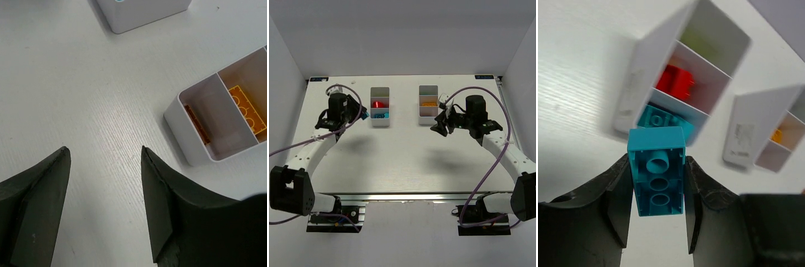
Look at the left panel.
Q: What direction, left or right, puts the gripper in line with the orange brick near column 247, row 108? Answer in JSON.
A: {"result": "right"}
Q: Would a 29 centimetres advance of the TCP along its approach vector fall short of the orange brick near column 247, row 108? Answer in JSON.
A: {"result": false}
